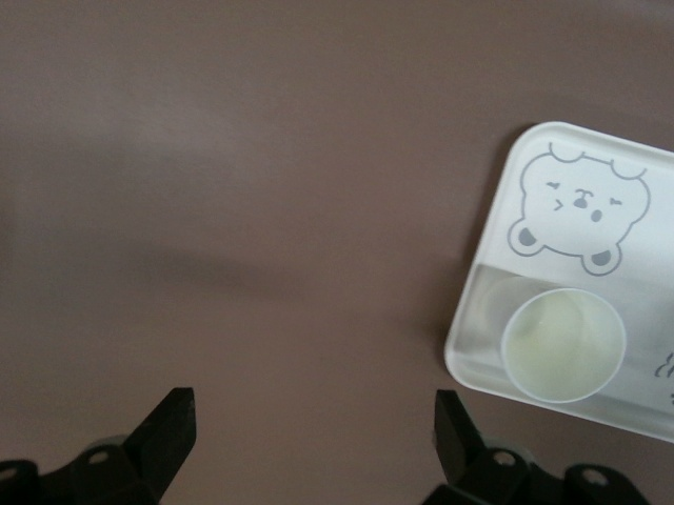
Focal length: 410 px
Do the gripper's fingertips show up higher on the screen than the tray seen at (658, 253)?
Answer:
No.
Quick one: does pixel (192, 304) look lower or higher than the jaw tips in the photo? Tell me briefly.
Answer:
Pixel (192, 304) is higher in the photo.
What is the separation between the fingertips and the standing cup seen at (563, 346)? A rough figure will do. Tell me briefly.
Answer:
Right now, the standing cup seen at (563, 346) is 0.25 metres from the gripper tips.
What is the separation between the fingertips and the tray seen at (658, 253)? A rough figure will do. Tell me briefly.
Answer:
Right now, the tray seen at (658, 253) is 0.32 metres from the gripper tips.
